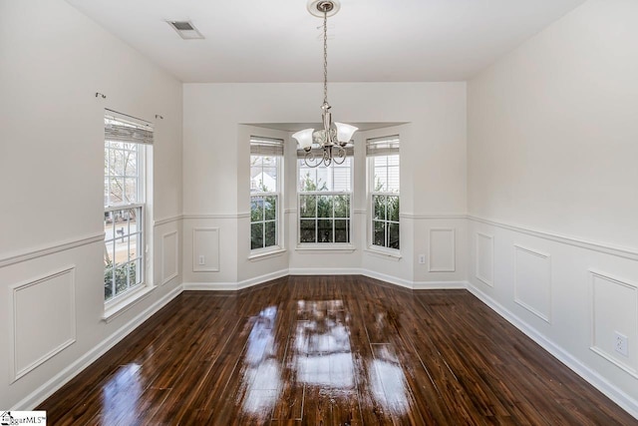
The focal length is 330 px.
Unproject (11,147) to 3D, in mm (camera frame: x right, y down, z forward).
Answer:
(-1790, -383, 1926)

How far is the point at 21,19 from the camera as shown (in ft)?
6.50

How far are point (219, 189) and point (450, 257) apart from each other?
3.16m

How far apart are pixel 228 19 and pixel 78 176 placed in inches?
65.7

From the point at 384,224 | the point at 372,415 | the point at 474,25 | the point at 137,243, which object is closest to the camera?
the point at 372,415

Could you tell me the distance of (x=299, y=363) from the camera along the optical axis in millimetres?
2525

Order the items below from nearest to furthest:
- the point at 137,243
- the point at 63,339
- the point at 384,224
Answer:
the point at 63,339 → the point at 137,243 → the point at 384,224

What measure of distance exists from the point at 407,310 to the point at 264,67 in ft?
10.2

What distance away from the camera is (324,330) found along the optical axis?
3104 mm

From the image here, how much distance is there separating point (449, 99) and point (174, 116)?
345 cm

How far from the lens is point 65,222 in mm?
2338

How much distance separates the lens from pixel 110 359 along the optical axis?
2.61 m

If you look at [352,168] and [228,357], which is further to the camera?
[352,168]

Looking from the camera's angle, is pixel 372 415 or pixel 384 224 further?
pixel 384 224

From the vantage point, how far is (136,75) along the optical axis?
10.5ft

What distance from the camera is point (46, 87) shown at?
216 centimetres

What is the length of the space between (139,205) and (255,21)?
6.90ft

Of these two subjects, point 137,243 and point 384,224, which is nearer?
point 137,243

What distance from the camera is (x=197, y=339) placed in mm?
2932

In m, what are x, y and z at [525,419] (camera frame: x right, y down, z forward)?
(1.20, 1.20, 1.92)

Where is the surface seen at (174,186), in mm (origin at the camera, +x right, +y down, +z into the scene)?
(-1762, -329, 4047)

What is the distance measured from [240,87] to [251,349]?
3.19m

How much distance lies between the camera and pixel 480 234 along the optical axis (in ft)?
13.1
